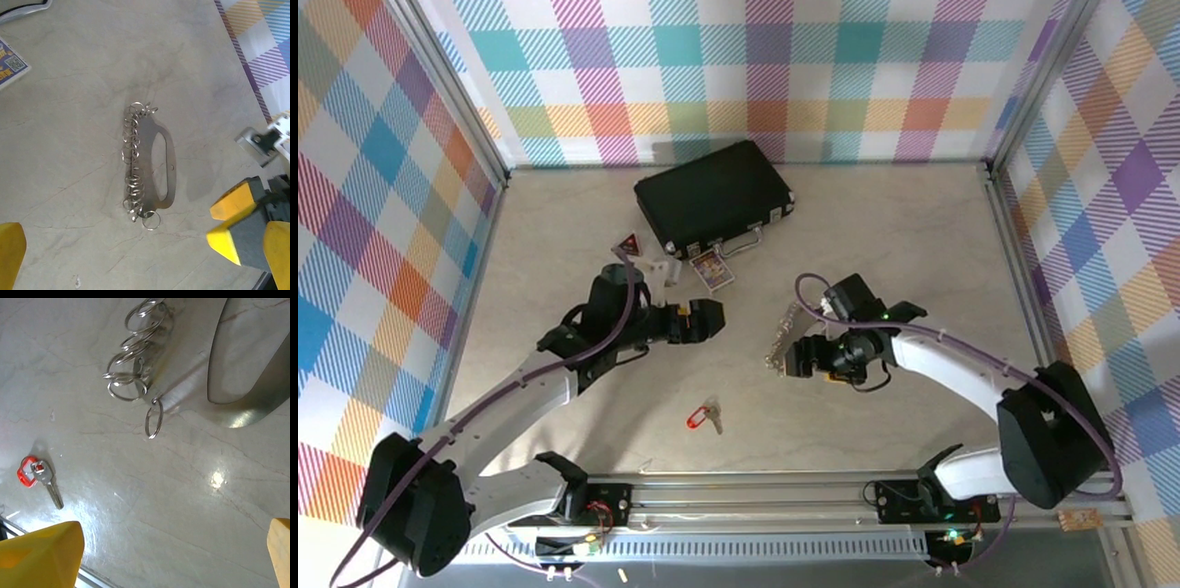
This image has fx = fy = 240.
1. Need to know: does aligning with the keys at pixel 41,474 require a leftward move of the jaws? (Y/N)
Y.
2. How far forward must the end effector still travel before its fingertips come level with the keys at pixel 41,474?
Roughly 125 mm ahead of the tips.
